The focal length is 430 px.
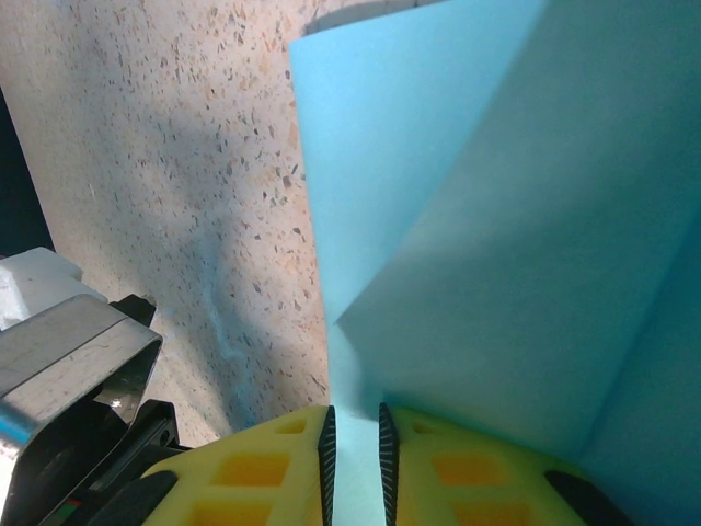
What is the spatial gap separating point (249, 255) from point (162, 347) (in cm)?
15.1

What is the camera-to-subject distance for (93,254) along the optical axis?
0.337 meters

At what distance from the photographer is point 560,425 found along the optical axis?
0.205 ft

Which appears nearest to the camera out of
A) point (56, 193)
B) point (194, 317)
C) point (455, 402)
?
point (455, 402)

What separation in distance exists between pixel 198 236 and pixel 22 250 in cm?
54.2

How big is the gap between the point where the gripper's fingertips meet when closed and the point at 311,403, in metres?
0.034

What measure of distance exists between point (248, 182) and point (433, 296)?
0.214ft

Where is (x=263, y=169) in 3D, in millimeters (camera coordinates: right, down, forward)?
(-22, -25, 107)

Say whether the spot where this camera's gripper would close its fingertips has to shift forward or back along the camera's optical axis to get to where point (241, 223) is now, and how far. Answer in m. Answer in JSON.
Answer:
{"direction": "forward", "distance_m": 0.032}

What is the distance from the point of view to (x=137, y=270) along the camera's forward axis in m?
0.238

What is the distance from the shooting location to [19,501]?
0.320 feet

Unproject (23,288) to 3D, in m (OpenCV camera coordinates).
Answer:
(-0.077, 0.005, 0.099)

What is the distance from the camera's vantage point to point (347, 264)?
3.48 inches

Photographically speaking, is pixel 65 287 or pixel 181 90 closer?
pixel 65 287

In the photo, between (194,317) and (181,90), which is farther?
(194,317)

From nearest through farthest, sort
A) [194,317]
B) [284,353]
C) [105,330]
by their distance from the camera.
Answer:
[105,330], [284,353], [194,317]

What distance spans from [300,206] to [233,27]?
0.045 m

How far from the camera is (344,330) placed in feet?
0.317

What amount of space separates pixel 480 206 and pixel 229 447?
2.17 inches

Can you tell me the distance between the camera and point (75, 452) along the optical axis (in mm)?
111

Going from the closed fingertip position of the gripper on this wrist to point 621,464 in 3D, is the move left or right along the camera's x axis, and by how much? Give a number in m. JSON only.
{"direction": "right", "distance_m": 0.035}

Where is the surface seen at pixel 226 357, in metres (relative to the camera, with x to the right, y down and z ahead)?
(-0.050, 0.036, 0.169)

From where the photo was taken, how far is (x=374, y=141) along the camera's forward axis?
0.073 metres

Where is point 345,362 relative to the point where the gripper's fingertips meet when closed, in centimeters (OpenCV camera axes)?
(-0.3, -1.3, 0.7)

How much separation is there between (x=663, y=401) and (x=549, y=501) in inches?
0.74

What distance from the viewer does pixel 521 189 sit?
0.056 metres

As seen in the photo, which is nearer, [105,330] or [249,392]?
[105,330]
